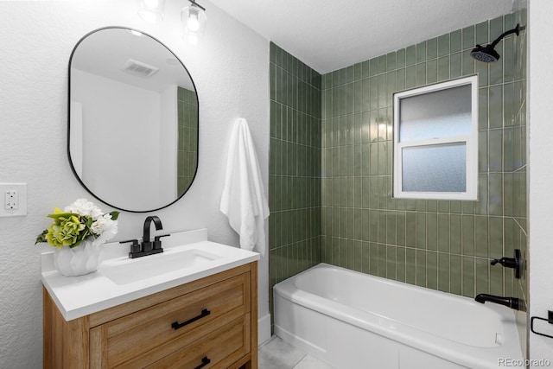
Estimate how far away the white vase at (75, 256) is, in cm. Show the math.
Opposite edges: (54, 257), (100, 257)
Real size ≈ 18.4 cm
Size in the image = 100 − 54 = 46 px
Focal length ≈ 260 px
Depth = focal length × real size ÷ size in the image = 260 × 18.4 ÷ 46 = 104.0 cm
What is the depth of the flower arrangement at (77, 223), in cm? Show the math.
Opposite edges: (37, 236), (116, 233)
Real size ≈ 31.5 cm
Size in the image = √((116 − 37)² + (236 − 233)²) = 79 px
Depth = focal length × real size ÷ size in the image = 260 × 31.5 ÷ 79 = 103.7 cm
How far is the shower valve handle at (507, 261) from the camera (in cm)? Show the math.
Opposite edges: (489, 263), (521, 263)
Real size ≈ 17.6 cm
Size in the image = 521 − 489 = 32 px
Depth = focal length × real size ÷ size in the image = 260 × 17.6 ÷ 32 = 143.0 cm
